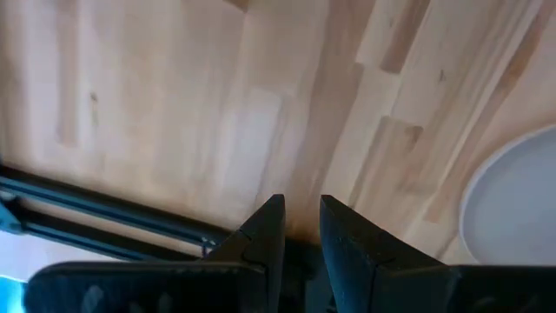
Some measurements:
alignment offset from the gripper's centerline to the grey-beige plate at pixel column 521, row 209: 25.3 cm right / 10.0 cm down
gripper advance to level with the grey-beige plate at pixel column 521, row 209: 17.1 cm
